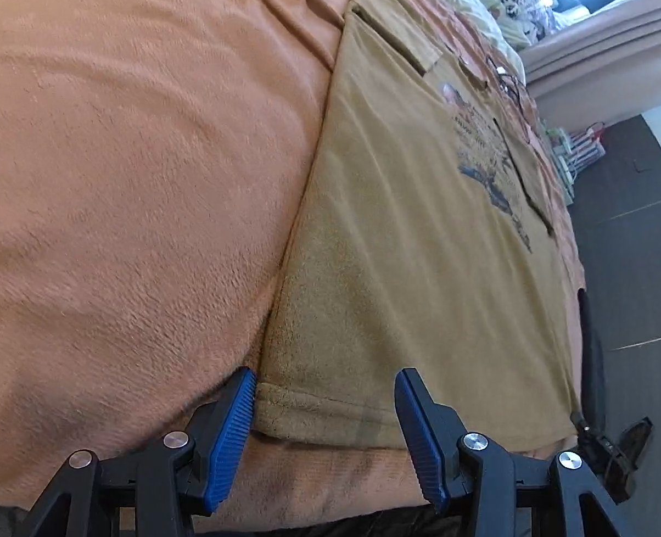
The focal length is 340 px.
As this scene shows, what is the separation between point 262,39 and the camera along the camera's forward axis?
17.2 cm

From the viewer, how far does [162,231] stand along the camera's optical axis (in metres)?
0.10

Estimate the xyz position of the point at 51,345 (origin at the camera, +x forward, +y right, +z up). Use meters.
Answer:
(0.069, -0.078, -0.021)

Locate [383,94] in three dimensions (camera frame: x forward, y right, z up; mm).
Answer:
(238, 42, 138)

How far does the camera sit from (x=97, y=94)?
97 millimetres

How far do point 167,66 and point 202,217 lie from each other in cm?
8.1

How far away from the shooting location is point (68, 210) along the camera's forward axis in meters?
0.08

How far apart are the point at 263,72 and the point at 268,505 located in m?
0.21

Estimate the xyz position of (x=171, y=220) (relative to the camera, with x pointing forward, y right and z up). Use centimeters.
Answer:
(10.8, -5.6, 1.7)

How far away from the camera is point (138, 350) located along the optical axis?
0.09 metres

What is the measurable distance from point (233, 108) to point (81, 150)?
0.07 meters

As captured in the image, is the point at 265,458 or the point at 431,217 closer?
the point at 265,458

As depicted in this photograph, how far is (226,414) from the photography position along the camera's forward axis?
0.08m

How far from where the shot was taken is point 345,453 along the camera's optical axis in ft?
0.42

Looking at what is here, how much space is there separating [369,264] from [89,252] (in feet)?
0.39

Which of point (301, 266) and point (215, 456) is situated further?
point (301, 266)

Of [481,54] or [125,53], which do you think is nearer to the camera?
[125,53]

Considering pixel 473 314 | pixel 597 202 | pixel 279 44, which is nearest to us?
pixel 279 44

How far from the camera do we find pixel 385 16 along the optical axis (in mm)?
337

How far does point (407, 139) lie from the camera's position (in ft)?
0.76

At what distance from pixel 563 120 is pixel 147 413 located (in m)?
2.16

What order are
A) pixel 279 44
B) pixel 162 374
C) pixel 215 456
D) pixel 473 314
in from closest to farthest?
pixel 215 456
pixel 162 374
pixel 279 44
pixel 473 314

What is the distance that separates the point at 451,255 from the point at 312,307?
12.6 cm
